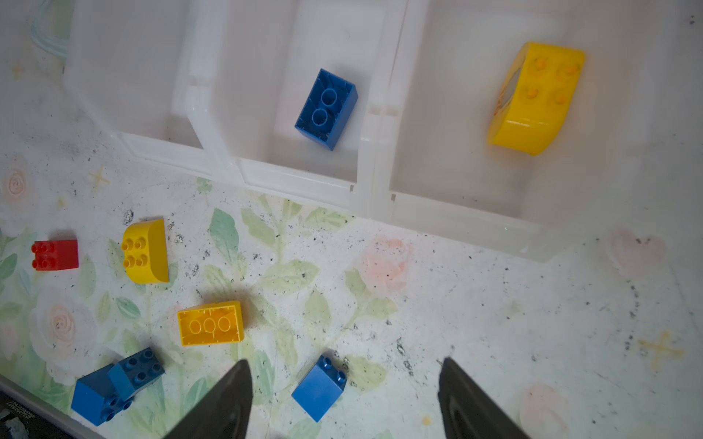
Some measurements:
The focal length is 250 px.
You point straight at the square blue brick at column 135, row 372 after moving 8.2 inches left and 5.5 inches down.
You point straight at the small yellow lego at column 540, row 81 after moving 4.8 inches right and 3.8 inches up.
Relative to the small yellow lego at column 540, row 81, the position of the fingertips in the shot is lower.
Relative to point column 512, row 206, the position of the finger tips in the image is lower.
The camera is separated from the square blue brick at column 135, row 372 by 9.7 inches.
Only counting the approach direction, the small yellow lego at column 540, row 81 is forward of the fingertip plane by 4.3 inches.
